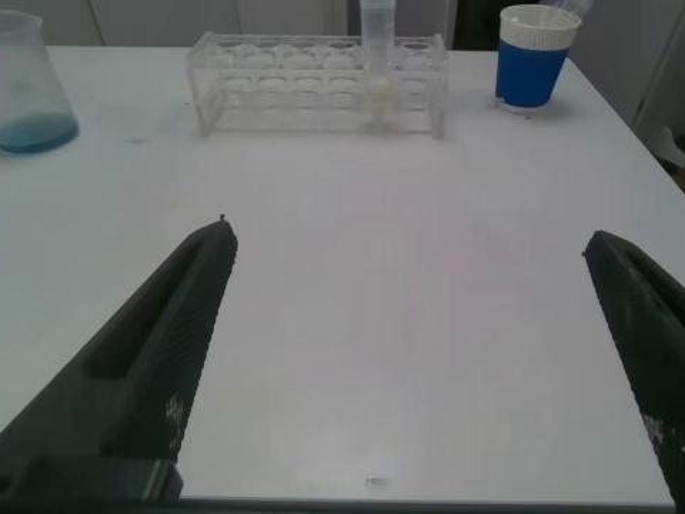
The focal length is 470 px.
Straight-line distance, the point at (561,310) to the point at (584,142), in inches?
about 9.2 in
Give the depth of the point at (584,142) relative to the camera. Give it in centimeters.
about 43.7 cm
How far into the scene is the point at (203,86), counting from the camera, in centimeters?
about 46.4 cm
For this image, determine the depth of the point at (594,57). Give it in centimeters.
about 143.1 cm
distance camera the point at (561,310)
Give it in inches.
about 11.2 in
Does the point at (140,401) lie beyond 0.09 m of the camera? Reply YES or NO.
NO
